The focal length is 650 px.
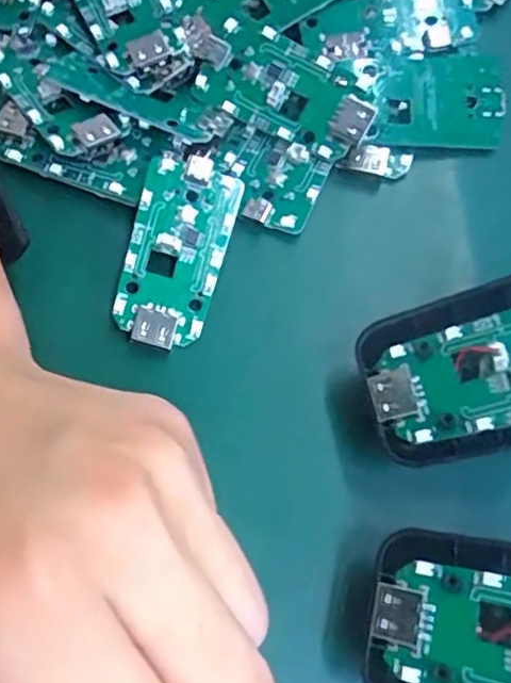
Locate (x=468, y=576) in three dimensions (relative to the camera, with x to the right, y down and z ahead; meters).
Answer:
(0.053, 0.059, 0.164)

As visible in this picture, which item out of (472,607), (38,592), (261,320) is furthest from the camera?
(261,320)

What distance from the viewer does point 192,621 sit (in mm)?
123

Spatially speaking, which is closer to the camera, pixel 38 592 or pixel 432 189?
pixel 38 592

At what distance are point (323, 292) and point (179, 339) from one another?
5.2 cm

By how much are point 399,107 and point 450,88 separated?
0.02m

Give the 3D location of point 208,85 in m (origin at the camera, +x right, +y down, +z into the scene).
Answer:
(-0.017, -0.091, 0.231)

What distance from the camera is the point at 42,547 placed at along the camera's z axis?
107 millimetres

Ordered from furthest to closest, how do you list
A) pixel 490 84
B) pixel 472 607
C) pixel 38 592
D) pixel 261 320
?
pixel 490 84
pixel 261 320
pixel 472 607
pixel 38 592

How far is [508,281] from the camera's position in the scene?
0.594 ft

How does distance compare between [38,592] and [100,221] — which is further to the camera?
[100,221]

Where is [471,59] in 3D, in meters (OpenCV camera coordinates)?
(0.075, -0.099, 0.233)

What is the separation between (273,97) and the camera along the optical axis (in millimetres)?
228

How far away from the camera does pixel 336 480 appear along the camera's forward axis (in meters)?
0.20

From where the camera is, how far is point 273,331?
212 mm

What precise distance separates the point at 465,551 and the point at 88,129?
16.9cm

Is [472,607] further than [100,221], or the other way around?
[100,221]

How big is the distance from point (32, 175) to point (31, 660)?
0.545 feet

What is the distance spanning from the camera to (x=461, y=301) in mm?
185

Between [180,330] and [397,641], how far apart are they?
10.6cm

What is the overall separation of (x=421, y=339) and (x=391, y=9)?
133 millimetres

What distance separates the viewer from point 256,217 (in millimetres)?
219

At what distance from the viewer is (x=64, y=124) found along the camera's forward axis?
216mm
